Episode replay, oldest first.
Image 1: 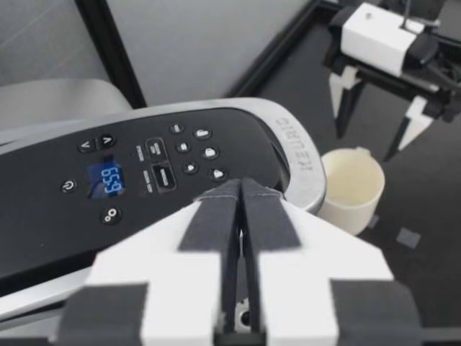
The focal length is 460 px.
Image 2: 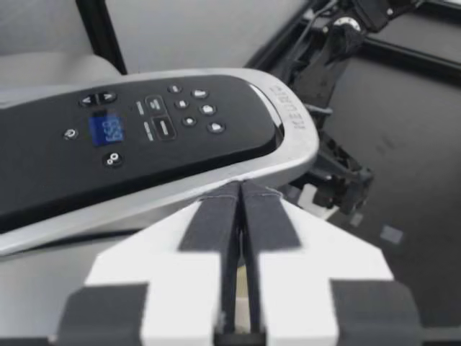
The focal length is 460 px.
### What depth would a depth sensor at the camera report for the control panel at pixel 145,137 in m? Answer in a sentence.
From the lens, the control panel at pixel 145,137 is about 0.249 meters away.

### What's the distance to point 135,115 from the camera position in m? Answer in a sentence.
Point 135,115 has a depth from the camera of 0.261 meters.

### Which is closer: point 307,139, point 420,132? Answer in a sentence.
Weighing point 307,139 against point 420,132 for camera distance, the nearer is point 307,139.

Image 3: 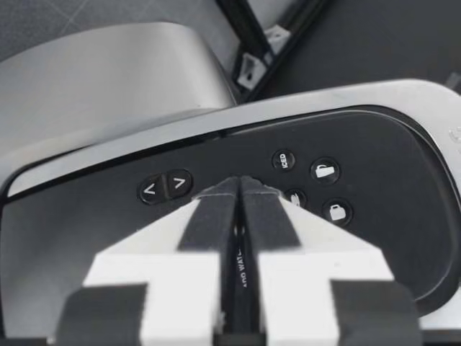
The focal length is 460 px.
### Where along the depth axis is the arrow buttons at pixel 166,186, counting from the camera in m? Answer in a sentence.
The distance between the lens and the arrow buttons at pixel 166,186 is 0.174 meters.

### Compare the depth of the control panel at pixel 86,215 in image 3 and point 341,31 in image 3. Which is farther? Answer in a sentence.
Of the two, the control panel at pixel 86,215 in image 3 and point 341,31 in image 3, the farther is point 341,31 in image 3.

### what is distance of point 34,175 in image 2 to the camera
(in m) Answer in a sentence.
The z-distance from the camera to point 34,175 in image 2 is 0.231 meters.

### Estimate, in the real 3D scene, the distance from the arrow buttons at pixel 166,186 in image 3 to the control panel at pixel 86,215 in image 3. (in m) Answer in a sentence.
The estimated distance from the control panel at pixel 86,215 in image 3 to the arrow buttons at pixel 166,186 in image 3 is 0.035 meters.

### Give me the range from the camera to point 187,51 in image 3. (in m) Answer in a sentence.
From where the picture was taken, point 187,51 in image 3 is about 0.220 meters away.

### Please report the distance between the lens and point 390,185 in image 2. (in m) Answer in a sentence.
Point 390,185 in image 2 has a depth from the camera of 0.554 meters.

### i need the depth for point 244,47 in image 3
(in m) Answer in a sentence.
Along the camera's viewing axis, point 244,47 in image 3 is 0.485 meters out.

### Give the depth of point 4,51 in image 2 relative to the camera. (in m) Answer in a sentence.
From where the picture was taken, point 4,51 in image 2 is about 0.382 meters away.

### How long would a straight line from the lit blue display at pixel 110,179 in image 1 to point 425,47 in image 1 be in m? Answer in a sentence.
From the lit blue display at pixel 110,179 in image 1 to point 425,47 in image 1 it is 0.268 meters.

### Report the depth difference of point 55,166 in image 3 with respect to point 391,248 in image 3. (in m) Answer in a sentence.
Seen from the camera, point 55,166 in image 3 lies further off than point 391,248 in image 3 by about 0.035 meters.

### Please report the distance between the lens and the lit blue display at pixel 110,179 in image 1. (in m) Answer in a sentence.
Judging by eye, the lit blue display at pixel 110,179 in image 1 is 0.246 meters from the camera.

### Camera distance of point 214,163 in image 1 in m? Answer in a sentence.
The camera sees point 214,163 in image 1 at a depth of 0.255 meters.

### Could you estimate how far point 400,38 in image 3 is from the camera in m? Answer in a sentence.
Point 400,38 in image 3 has a depth from the camera of 0.463 meters.

